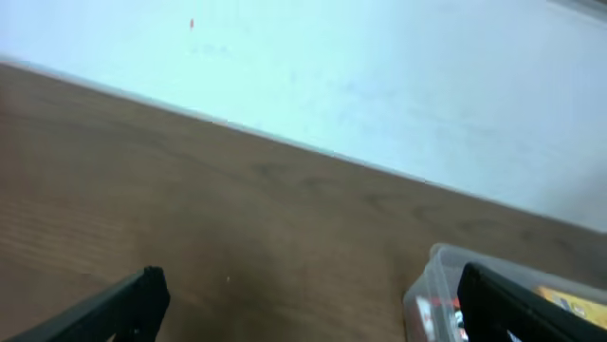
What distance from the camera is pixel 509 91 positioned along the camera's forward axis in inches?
20.46

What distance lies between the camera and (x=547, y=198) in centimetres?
65.4

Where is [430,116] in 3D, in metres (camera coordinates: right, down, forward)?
(0.226, -0.101, 0.559)

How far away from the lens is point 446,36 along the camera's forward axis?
18.75 inches

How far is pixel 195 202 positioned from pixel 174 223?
0.04 m

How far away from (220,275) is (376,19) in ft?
1.40

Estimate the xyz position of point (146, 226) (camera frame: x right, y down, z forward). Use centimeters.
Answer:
(-20.0, 6.9, 38.5)

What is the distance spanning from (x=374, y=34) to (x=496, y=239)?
43.1 cm

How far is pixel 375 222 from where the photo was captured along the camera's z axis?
51.0cm

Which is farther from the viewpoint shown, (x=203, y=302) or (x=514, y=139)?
(x=514, y=139)

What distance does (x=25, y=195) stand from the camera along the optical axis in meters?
0.37

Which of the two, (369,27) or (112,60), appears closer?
(369,27)

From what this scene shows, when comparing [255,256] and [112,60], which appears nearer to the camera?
[255,256]

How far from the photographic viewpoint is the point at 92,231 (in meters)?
0.36

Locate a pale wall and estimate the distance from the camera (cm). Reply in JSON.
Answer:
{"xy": [379, 76], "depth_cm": 52.2}

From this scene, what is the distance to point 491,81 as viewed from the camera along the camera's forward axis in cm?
51.1

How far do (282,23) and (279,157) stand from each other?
0.23 m

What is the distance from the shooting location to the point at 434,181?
25.60 inches
